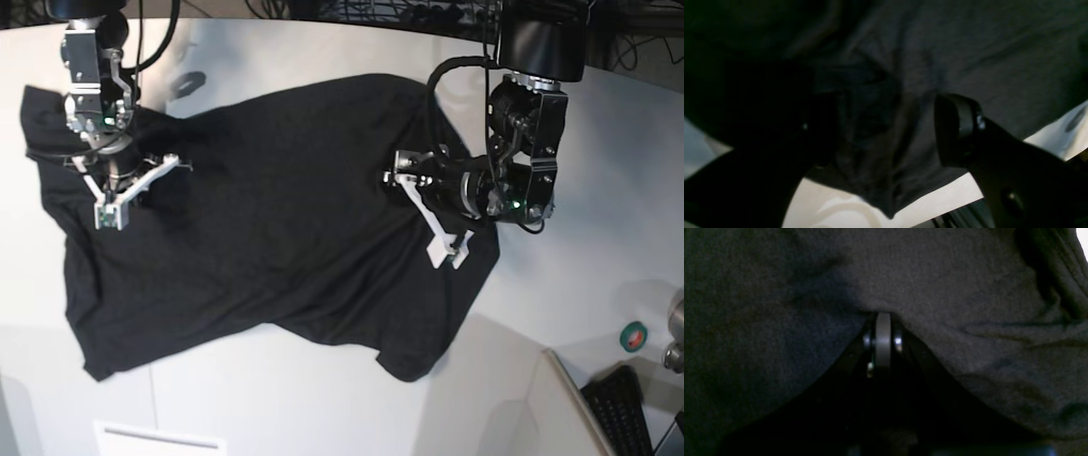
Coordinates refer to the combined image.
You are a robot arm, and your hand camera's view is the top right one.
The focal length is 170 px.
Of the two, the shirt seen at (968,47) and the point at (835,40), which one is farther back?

The shirt seen at (968,47)

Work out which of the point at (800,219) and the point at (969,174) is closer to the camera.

The point at (800,219)

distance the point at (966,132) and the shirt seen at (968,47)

92 mm

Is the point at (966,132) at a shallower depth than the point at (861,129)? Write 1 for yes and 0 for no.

1

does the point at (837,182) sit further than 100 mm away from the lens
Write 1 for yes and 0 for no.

1

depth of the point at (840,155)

140 mm

